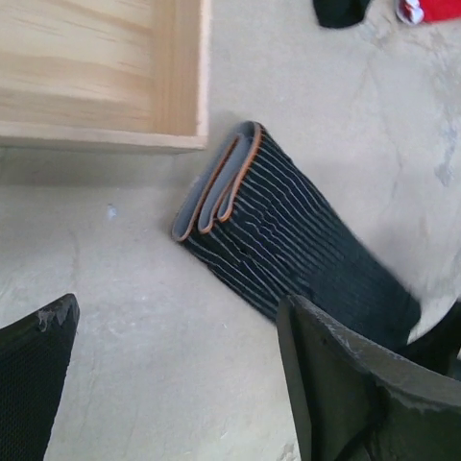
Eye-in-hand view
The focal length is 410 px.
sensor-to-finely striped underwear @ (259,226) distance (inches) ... 9.5
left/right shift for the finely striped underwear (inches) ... right by 1.5
